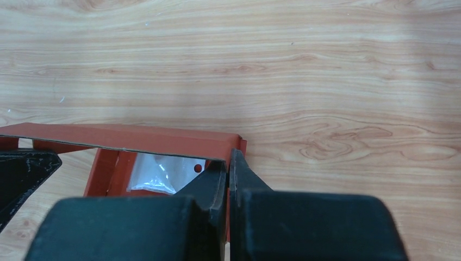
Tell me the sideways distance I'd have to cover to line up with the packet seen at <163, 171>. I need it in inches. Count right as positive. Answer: -2.1
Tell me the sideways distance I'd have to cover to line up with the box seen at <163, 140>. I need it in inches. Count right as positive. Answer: -1.0
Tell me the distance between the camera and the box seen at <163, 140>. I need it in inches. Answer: 4.5
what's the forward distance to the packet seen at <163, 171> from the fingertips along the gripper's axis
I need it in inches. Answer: 1.0
